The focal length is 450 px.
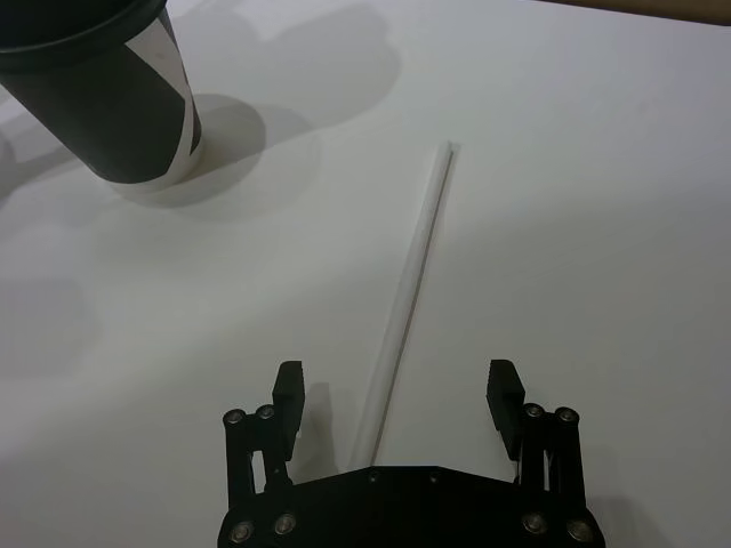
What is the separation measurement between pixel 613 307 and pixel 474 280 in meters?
0.063

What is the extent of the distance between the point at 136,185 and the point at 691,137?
31.5 cm

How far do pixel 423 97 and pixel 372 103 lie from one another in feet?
0.105

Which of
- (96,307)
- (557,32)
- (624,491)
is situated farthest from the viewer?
(557,32)

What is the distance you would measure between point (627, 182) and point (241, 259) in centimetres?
20.9

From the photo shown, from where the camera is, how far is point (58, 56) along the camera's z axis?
16.9 cm

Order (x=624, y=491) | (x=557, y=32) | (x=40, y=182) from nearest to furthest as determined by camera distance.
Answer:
(x=624, y=491) → (x=40, y=182) → (x=557, y=32)

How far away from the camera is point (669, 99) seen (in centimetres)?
27.4

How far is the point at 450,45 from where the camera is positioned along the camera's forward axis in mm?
312

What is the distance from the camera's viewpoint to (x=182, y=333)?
0.205m

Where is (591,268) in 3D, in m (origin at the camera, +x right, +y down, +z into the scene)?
(0.107, -0.003, 0.213)

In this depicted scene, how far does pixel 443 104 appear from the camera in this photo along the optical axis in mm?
279

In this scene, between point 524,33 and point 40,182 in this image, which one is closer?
point 40,182

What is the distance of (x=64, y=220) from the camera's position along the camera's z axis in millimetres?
244

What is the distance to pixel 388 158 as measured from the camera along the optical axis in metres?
0.257

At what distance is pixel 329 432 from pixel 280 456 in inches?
1.64

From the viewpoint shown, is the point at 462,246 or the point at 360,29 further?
the point at 360,29

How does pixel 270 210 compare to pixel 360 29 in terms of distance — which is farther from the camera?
pixel 360 29

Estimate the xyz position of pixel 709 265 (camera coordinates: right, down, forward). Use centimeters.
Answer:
(16.3, -0.4, 21.2)

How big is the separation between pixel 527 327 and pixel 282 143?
17.3 cm

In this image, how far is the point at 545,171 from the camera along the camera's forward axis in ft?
0.810

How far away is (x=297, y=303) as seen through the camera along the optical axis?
8.30 inches

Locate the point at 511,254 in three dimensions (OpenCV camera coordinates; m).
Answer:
(0.070, -0.010, 0.220)
